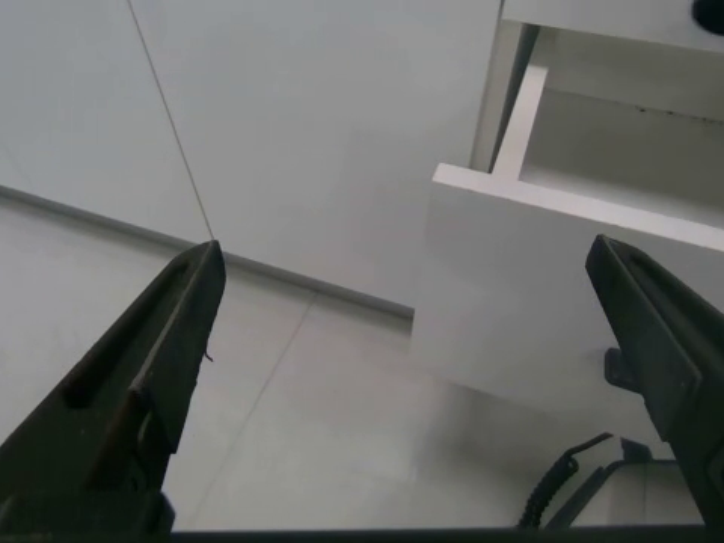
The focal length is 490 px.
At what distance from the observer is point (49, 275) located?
0.866 m

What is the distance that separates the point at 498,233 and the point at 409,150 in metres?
0.244

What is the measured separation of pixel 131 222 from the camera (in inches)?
31.07

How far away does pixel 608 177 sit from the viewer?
530mm

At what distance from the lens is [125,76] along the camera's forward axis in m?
0.572

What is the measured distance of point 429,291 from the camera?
345mm

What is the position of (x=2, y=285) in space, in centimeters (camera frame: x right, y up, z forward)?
(-61.7, -2.5, 85.4)

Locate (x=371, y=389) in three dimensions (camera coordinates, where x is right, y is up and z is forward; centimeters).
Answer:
(1.4, -17.5, 73.1)

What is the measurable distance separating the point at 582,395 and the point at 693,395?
0.305 m

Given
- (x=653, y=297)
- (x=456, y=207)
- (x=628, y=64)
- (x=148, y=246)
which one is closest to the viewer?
(x=653, y=297)

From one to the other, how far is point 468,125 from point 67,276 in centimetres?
74.6

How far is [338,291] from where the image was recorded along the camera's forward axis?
82.4cm

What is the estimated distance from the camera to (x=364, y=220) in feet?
1.971

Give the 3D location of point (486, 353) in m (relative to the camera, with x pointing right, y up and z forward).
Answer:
(0.094, -0.062, 0.370)

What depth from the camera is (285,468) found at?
665 millimetres

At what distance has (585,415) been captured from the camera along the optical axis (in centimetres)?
38.0

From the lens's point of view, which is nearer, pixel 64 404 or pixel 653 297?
pixel 64 404

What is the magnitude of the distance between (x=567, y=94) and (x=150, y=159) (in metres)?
0.552

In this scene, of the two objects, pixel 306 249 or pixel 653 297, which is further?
pixel 306 249

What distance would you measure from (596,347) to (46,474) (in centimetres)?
32.3

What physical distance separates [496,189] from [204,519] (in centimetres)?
59.4

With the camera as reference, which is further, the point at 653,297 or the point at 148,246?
the point at 148,246

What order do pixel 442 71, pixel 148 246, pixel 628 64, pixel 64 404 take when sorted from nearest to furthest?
1. pixel 64 404
2. pixel 442 71
3. pixel 628 64
4. pixel 148 246
